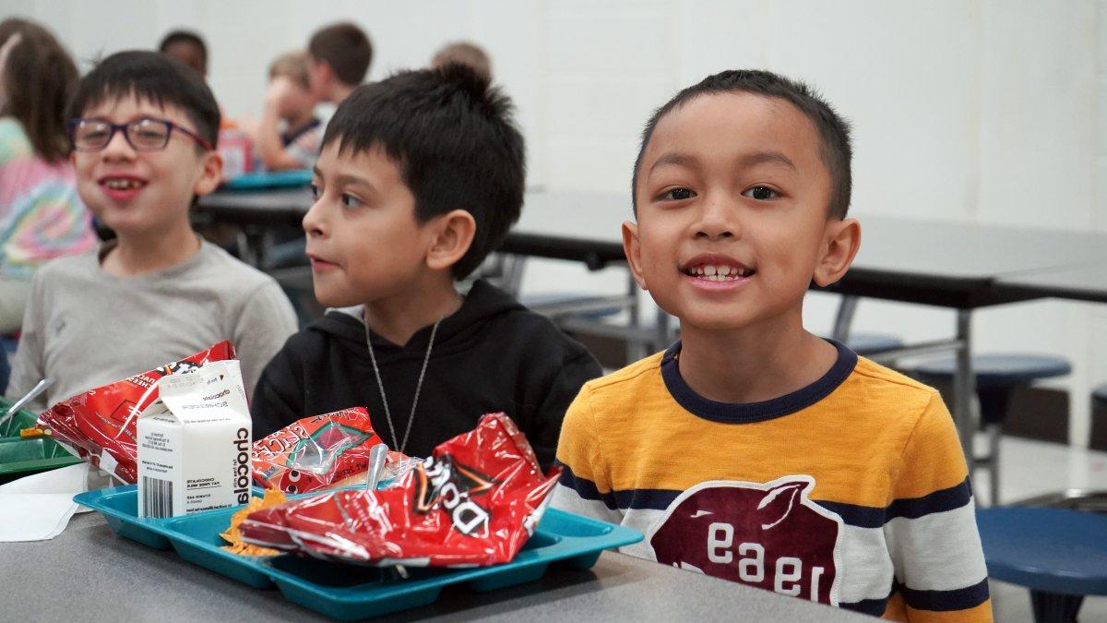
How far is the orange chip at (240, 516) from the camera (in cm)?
103.9
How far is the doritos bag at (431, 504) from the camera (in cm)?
95.5
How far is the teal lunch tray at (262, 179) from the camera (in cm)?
513.3
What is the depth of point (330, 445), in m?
1.251
